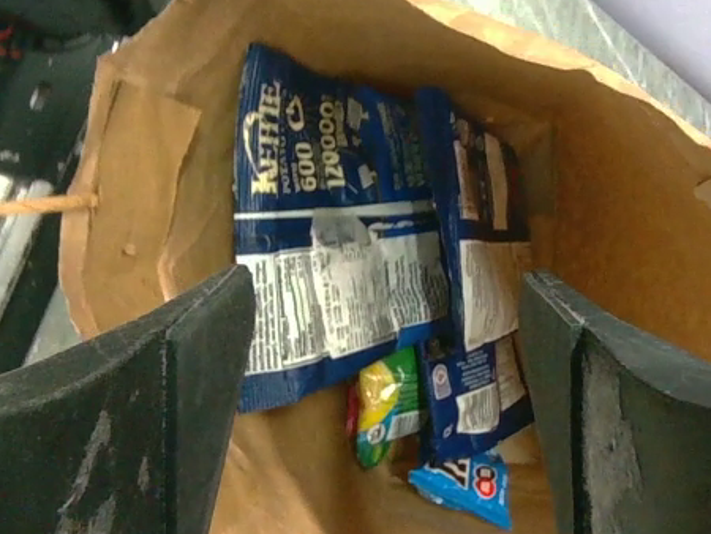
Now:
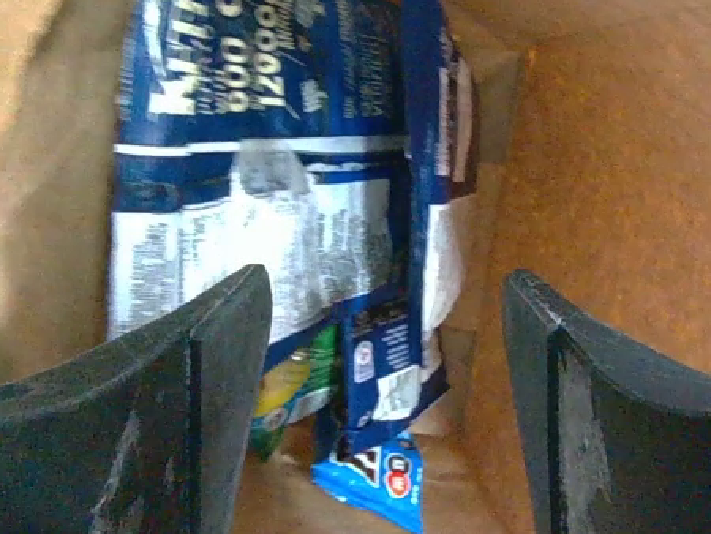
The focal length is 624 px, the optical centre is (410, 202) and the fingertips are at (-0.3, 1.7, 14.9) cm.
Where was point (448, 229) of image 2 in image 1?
[478, 259]
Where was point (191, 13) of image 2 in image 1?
[268, 130]
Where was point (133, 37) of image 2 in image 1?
[238, 150]
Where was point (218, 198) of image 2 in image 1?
[302, 246]
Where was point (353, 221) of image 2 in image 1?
[412, 266]
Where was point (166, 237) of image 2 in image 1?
[267, 269]
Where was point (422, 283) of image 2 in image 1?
[462, 301]
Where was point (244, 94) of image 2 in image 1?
[314, 178]
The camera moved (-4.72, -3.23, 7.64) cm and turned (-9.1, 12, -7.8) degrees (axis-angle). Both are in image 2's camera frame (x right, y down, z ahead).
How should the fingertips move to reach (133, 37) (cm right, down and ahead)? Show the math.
Same point in image 1: (238, 150)
Lens distortion: small
Without the rotation = (238, 150) rotated by (9.1, -12, 7.8) degrees = (96, 3)
Disparity in x = 96 − 133 = -37 px
Pixels from centre = 96 − 410 = -314 px
Depth = (focal length × move right − pixels from centre × move ahead) / disparity = (624 × (-4.72) − (-314) × 7.64) / (-37) = (-2945.28 − (-2398.96)) / (-37) = -546.32 / (-37) = 14.8 cm
Right of the camera = (x − centre x) × depth / focal length = (133 − 410) × 14.8 / 624 = -6.6 cm
Down from the camera = (y − centre y) × depth / focal length = (37 − 202) × 14.8 / 624 = -3.9 cm
Offset = (right, down, depth) − fingertips = (-6.6, -3.9, 14.8) − (-0.3, 1.7, 14.9) = (-6.3, -5.6, -0.1) cm
Is that point where the fingertips would close? no
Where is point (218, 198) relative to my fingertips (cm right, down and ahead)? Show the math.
Same point in image 1: (302, 246)
Lens distortion: small
Without the rotation = (302, 246) rotated by (9.1, -12, 7.8) degrees = (161, 121)
Disparity in y = 121 − 198 = -77 px
Pixels from centre = 121 − 202 = -81 px
Depth = (focal length × move down − pixels from centre × move ahead) / disparity = (624 × (-3.23) − (-81) × 7.64) / (-77) = (-2015.52 − (-618.84)) / (-77) = -1396.68 / (-77) = 18.1 cm
Right of the camera = (x − centre x) × depth / focal length = (218 − 410) × 18.1 / 624 = -5.6 cm
Down from the camera = (y − centre y) × depth / focal length = (198 − 202) × 18.1 / 624 = -0.1 cm
Offset = (right, down, depth) − fingertips = (-5.6, -0.1, 18.1) − (-0.3, 1.7, 14.9) = (-5.3, -1.8, 3.2) cm
Is that point where the fingertips would close? no
